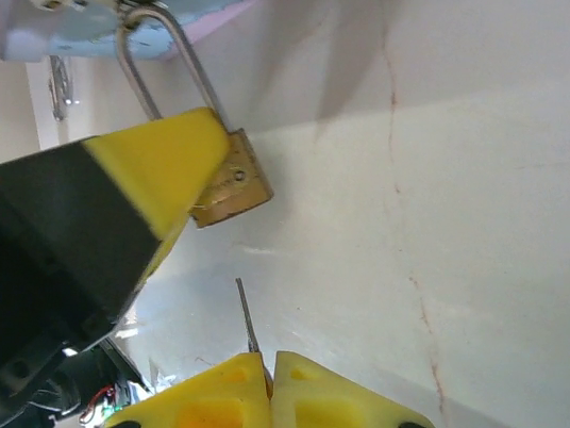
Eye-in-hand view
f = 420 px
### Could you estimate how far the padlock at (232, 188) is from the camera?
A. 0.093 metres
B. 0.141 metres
B

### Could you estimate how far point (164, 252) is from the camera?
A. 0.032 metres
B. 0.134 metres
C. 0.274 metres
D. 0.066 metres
B

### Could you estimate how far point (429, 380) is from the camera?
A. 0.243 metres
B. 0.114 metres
B

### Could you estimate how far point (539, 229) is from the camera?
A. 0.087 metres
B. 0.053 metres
A

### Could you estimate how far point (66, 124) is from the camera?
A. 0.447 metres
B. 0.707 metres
A

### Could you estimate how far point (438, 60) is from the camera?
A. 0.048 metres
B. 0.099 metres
B

